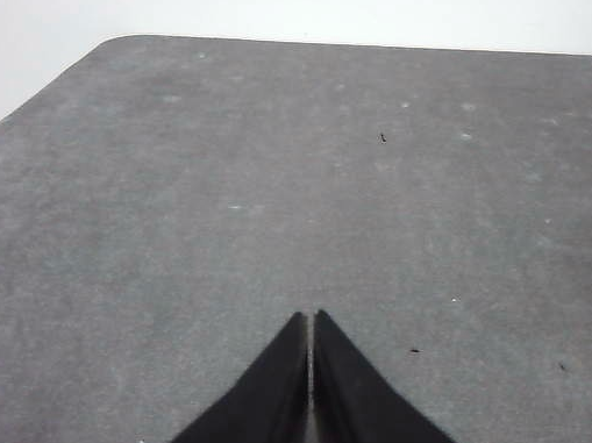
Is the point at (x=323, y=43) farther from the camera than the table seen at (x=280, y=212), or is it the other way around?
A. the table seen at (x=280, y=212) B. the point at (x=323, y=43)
B
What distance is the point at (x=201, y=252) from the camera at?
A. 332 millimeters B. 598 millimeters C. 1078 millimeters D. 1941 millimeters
A
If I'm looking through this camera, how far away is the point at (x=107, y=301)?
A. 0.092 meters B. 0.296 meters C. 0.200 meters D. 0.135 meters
B
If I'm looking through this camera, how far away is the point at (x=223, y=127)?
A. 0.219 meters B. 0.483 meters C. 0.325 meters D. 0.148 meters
B
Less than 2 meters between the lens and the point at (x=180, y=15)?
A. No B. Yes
B
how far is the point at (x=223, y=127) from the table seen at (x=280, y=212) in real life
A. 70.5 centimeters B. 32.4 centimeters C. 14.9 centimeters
C
